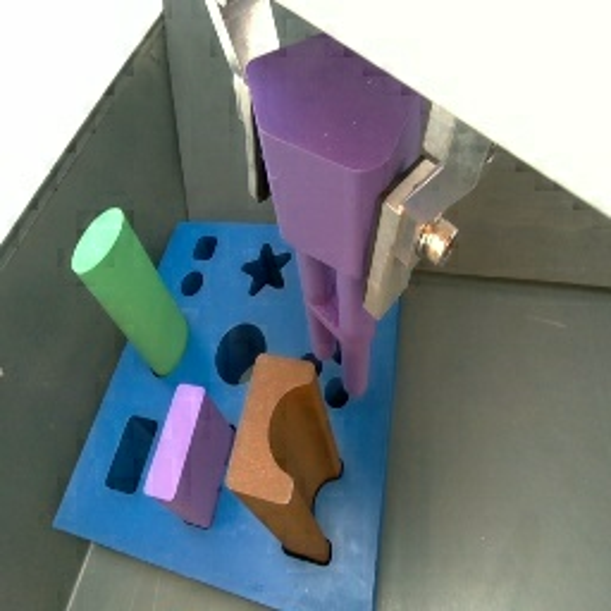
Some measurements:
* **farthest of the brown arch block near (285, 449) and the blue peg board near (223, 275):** The blue peg board.
